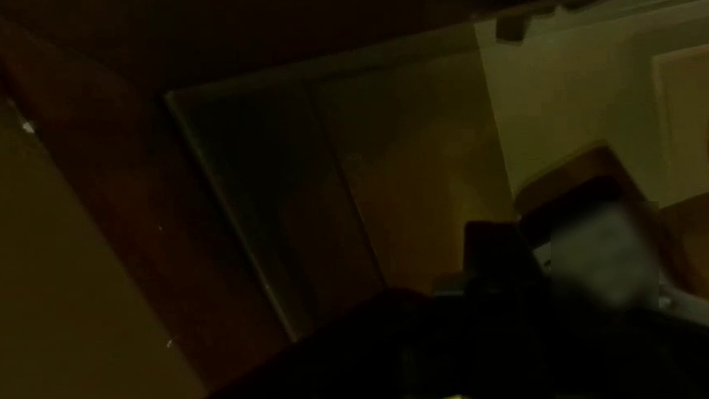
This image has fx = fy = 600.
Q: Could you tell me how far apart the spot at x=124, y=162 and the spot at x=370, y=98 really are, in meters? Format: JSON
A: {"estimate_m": 0.141}
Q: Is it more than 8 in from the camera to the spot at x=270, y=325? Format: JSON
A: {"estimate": true}
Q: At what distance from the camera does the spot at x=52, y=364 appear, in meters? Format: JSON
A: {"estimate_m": 0.357}
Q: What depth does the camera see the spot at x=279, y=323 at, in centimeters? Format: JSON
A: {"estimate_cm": 36.1}
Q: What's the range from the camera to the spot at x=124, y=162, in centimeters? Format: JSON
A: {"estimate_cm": 31.5}
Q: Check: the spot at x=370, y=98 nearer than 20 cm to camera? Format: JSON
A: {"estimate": false}
